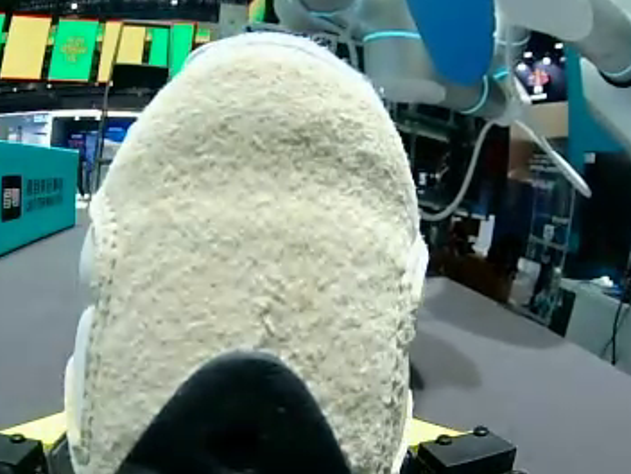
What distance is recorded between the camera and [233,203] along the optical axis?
6.7 centimetres

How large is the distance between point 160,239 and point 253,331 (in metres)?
0.023

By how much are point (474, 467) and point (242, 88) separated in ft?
0.309

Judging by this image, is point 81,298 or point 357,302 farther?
point 81,298

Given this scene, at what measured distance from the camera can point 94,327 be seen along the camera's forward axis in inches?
2.32

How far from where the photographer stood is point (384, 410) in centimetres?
6.6

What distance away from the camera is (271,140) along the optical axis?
7.1 cm

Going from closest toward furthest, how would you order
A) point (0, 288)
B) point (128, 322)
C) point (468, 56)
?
point (128, 322)
point (468, 56)
point (0, 288)

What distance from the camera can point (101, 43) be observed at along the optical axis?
4.471m

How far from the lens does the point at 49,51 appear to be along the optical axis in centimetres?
423.5

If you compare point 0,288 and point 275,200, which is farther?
point 0,288

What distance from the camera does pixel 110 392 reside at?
0.055 meters

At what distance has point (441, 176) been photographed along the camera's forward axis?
8.722ft

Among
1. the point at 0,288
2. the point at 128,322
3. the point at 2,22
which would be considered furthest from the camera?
the point at 2,22

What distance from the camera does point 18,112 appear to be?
4.179 m

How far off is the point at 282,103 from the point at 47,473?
0.323 ft

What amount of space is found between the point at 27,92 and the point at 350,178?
20.641ft

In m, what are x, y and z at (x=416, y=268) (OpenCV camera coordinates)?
(0.021, 0.006, 0.077)

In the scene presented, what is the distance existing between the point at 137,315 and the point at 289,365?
1.10 inches

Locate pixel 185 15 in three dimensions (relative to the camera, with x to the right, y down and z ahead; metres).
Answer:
(-1.807, -3.482, 4.893)

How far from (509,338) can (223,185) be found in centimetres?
33.5

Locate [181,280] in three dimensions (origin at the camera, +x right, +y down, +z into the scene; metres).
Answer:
(-0.023, 0.007, 0.062)
